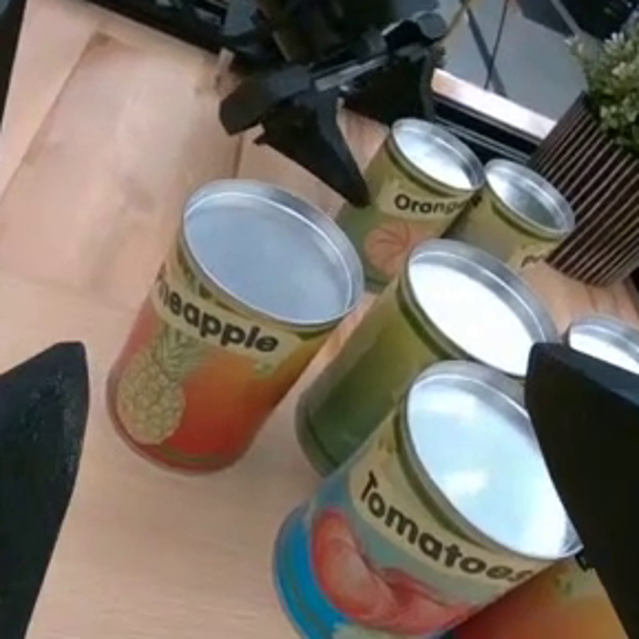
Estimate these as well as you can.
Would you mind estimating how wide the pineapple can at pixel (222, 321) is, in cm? 6.4 cm.
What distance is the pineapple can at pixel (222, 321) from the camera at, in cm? 24.0 cm.
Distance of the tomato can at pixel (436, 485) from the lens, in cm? 20.6 cm.
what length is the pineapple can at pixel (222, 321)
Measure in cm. 12.0 cm.
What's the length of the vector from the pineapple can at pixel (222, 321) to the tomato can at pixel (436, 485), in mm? 84 mm.
